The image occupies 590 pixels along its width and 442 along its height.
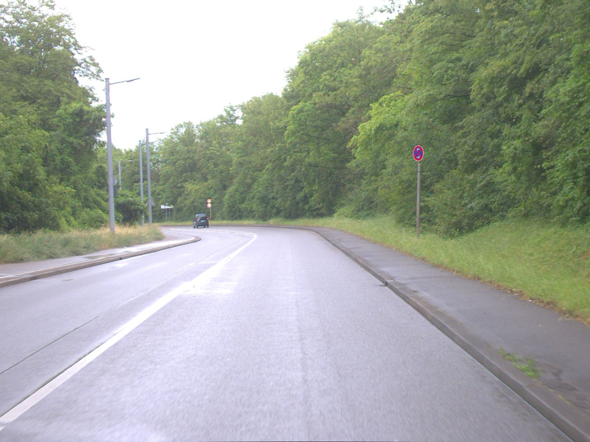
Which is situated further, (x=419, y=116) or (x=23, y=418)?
(x=419, y=116)

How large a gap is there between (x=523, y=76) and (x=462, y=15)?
13917 millimetres

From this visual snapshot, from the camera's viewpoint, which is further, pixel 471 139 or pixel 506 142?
pixel 471 139

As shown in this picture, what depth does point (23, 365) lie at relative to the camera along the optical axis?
12089 millimetres

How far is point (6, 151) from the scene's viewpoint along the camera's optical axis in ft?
154

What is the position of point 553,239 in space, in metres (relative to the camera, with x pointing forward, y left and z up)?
(29.67, -6.07, -0.44)

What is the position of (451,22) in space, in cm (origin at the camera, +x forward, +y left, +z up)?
(4537, -563, 710)

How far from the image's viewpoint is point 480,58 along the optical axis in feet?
140

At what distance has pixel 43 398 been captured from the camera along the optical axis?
9.94m

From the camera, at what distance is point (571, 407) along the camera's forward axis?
8671 mm

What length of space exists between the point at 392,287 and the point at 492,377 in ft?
37.3

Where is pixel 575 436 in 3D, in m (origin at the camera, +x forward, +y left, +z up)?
(8.13, -1.80, -1.38)

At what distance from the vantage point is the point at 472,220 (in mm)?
41994

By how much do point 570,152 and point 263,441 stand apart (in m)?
23.8

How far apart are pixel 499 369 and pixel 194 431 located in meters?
3.45

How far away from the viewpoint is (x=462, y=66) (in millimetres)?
43986

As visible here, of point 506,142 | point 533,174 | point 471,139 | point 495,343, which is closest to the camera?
point 495,343

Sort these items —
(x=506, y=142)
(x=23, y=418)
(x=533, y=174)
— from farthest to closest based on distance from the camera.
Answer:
(x=506, y=142)
(x=533, y=174)
(x=23, y=418)

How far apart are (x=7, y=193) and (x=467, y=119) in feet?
58.9

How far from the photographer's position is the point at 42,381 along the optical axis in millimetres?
10917

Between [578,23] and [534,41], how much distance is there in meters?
1.41

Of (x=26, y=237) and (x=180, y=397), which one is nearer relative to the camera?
(x=180, y=397)

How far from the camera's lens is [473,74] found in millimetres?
43635
